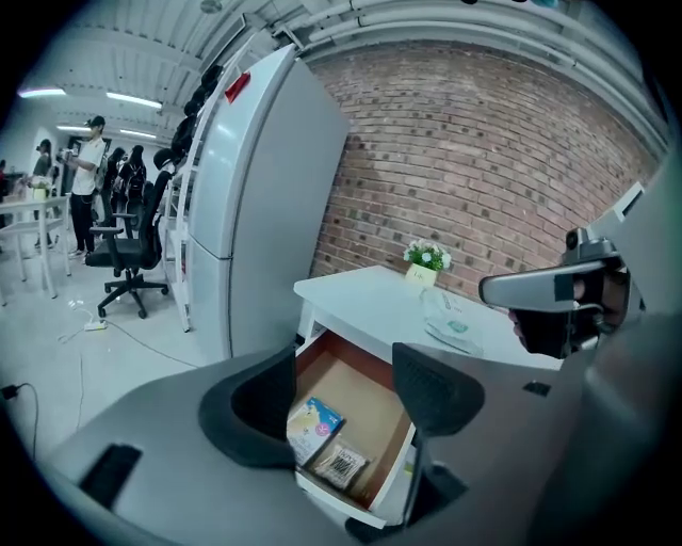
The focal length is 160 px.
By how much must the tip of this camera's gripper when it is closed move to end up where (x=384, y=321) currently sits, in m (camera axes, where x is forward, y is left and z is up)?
(0.165, -0.067, -0.037)

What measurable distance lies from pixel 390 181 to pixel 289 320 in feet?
3.231

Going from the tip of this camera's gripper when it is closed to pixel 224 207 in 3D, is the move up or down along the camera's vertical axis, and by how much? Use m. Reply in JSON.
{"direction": "up", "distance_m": 0.254}

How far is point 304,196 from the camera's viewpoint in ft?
2.281

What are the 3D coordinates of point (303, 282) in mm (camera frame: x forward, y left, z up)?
(336, 83, -24)

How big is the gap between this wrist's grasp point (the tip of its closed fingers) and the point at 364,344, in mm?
227

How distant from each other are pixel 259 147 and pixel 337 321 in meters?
0.594

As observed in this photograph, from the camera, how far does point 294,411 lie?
11.78 inches

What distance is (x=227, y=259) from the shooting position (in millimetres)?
492

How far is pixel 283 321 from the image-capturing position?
0.906 m

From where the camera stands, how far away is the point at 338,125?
66.1cm

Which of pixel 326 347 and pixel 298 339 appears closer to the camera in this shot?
pixel 326 347

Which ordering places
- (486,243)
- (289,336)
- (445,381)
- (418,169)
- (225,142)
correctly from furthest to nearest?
(289,336) > (418,169) > (486,243) > (225,142) > (445,381)

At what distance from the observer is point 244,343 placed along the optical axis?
68.3cm

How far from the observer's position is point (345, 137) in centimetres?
74.8

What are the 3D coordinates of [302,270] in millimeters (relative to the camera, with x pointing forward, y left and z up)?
(893, 227, 3)

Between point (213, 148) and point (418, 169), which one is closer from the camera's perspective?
point (213, 148)

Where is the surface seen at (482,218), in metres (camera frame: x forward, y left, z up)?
(0.571, -0.633, 0.239)

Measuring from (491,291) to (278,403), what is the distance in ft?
0.549

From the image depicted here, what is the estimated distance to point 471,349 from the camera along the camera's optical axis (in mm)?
190

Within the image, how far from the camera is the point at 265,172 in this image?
0.489m

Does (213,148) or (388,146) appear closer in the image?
(213,148)

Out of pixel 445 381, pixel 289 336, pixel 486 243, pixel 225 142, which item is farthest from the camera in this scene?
pixel 289 336

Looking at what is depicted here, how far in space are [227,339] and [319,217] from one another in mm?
755

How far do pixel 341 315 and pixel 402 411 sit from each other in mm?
333

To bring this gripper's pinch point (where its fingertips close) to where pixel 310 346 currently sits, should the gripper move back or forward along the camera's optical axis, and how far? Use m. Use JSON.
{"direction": "forward", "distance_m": 0.263}

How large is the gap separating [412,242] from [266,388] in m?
0.689
